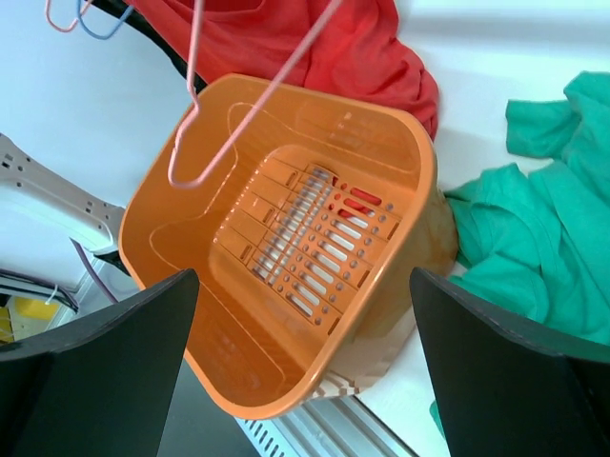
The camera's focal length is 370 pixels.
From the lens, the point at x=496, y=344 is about 8cm away.
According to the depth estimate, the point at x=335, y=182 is 50cm from the camera.
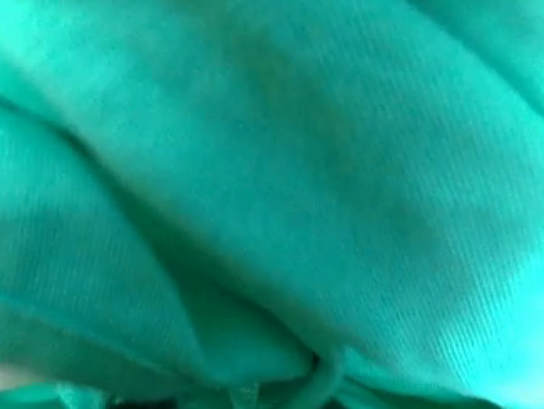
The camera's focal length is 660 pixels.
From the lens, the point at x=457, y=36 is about 7cm away.
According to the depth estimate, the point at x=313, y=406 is 10cm from the camera.
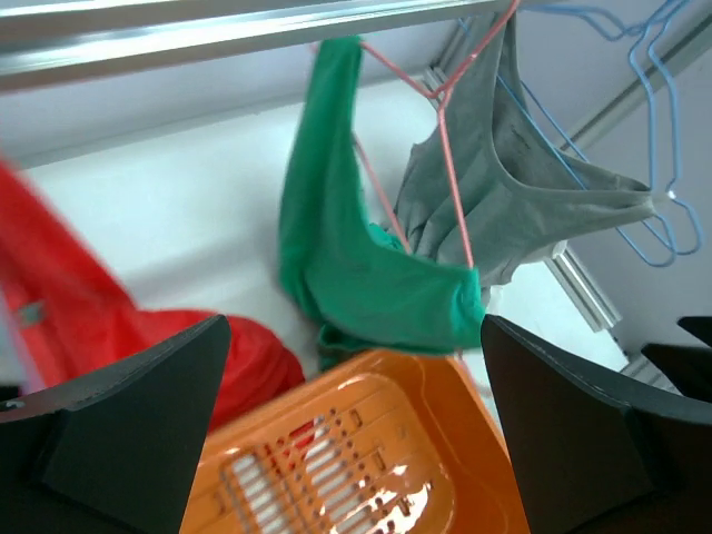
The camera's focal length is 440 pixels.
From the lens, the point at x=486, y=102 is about 52cm away.
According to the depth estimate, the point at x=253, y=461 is 53cm from the camera.
